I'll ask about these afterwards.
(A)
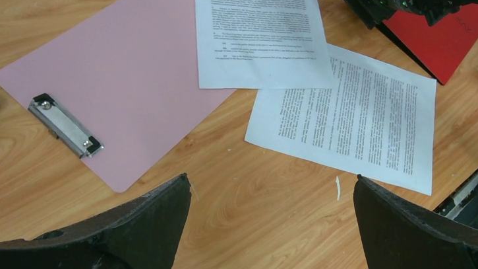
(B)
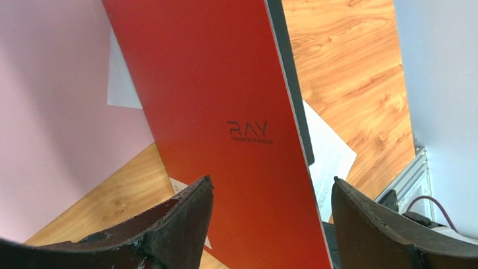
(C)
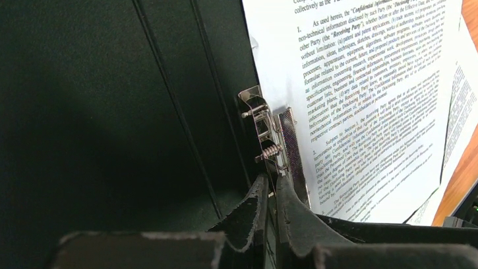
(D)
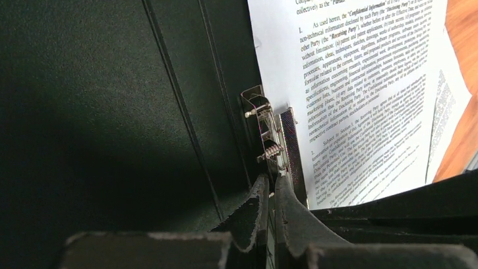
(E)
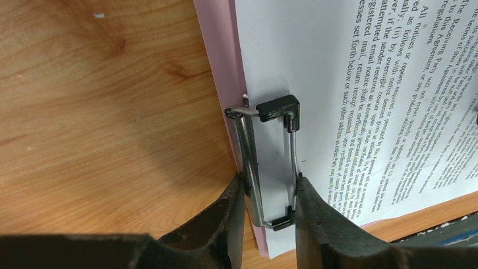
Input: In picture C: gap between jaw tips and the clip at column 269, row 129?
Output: 1 inch
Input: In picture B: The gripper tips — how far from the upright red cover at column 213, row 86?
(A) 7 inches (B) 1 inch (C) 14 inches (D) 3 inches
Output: D
